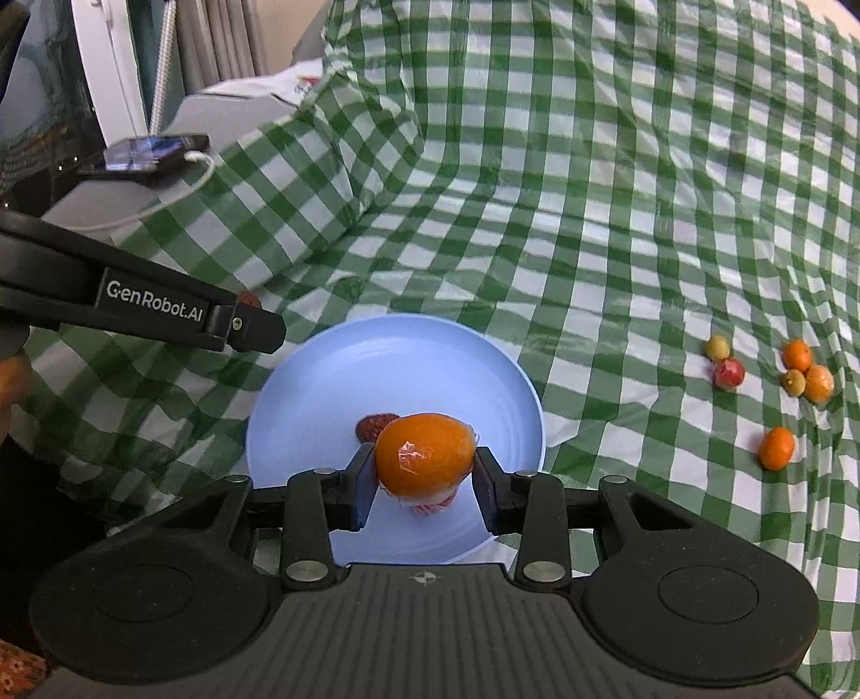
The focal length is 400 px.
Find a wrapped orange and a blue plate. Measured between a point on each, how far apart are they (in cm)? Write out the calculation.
Wrapped orange: pixel (425, 455), depth ≈ 12.6 cm
Blue plate: pixel (484, 377), depth ≈ 29.9 cm
Difference across the image ≈ 4.7 cm
Depth difference = 29.9 - 12.6 = 17.3 cm
Distance = sqrt(difference across the image^2 + depth difference^2) = sqrt(4.7^2 + 17.3^2) = 17.9 cm
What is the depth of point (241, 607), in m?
0.04
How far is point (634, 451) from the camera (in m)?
0.26
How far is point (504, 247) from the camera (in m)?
0.42
